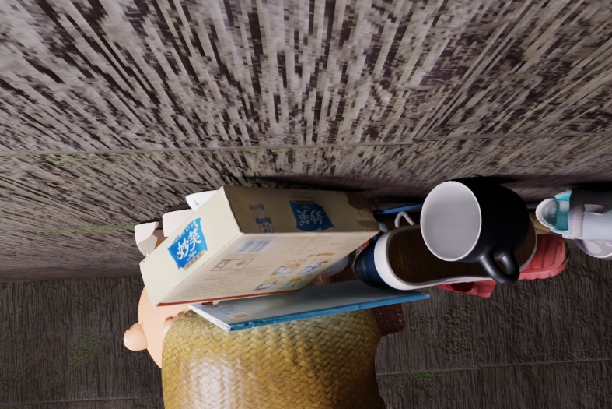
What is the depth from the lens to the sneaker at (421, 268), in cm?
96.6
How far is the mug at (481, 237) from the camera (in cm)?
77.1
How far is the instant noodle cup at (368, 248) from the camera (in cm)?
107.1
